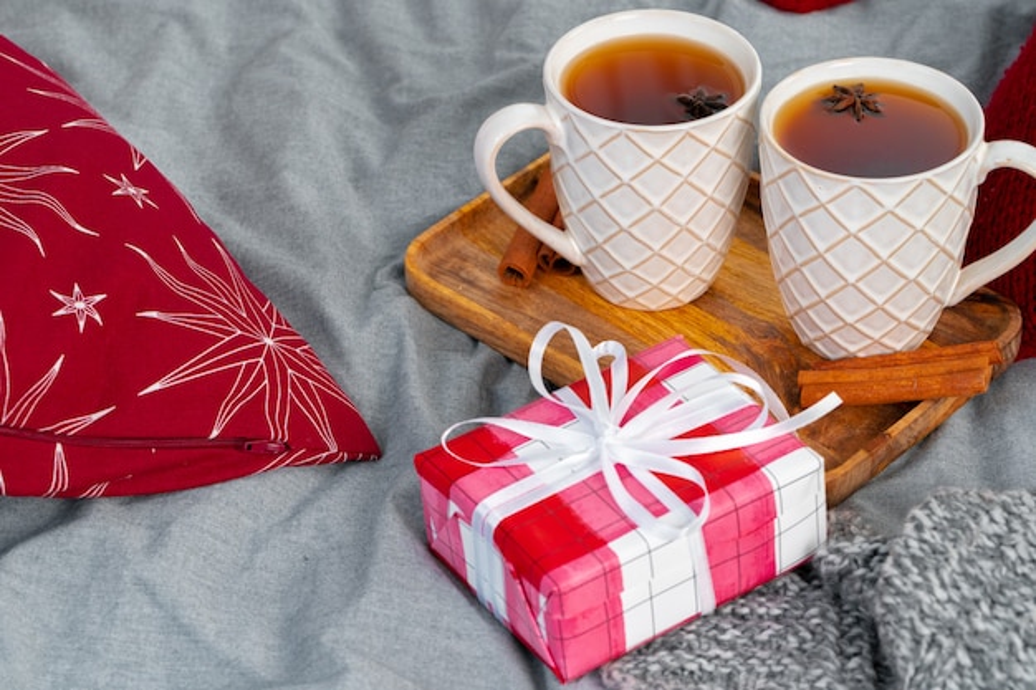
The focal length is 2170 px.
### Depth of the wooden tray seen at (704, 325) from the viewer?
approximately 92.0 cm

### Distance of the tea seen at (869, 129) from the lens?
approximately 85.7 cm

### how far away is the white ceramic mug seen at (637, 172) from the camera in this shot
approximately 86.9 cm

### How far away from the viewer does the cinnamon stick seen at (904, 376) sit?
approximately 87.1 cm

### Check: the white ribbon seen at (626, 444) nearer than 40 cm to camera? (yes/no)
no

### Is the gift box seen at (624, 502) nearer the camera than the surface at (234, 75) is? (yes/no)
yes

